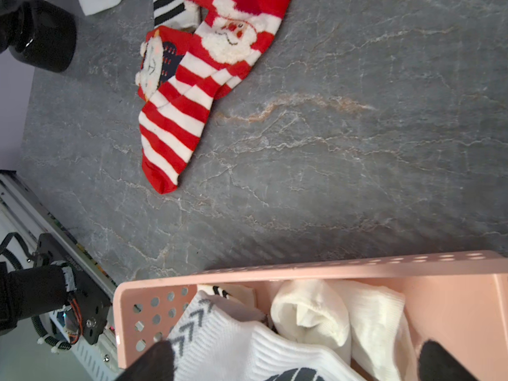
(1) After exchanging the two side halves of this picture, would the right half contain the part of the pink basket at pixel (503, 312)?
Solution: no
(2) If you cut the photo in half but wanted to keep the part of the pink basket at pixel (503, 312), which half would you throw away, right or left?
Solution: left
